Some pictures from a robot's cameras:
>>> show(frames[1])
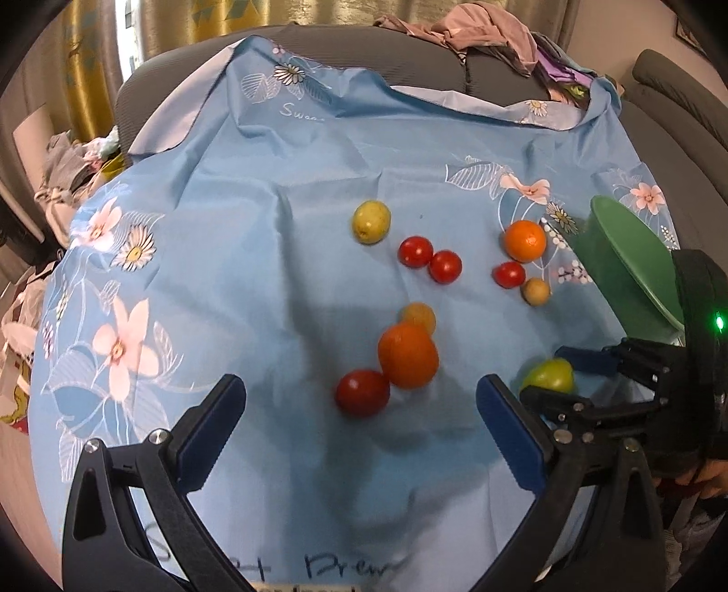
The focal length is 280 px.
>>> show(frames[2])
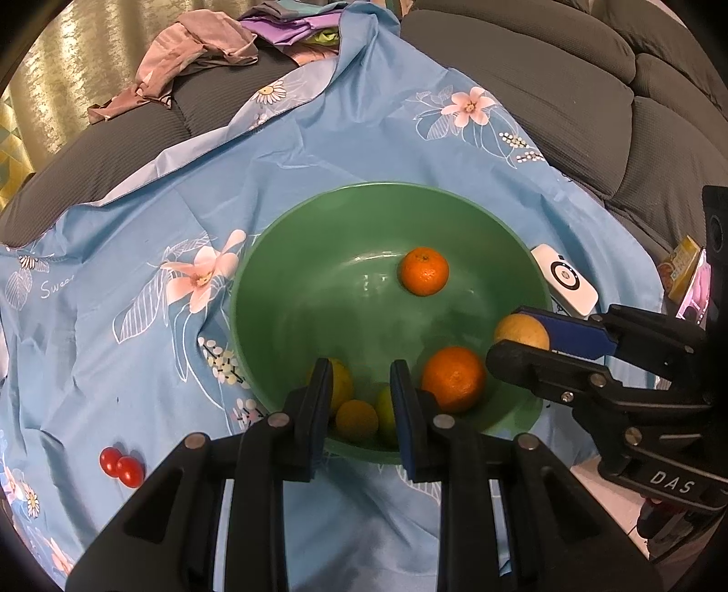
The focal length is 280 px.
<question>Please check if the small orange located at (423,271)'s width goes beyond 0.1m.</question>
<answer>no</answer>
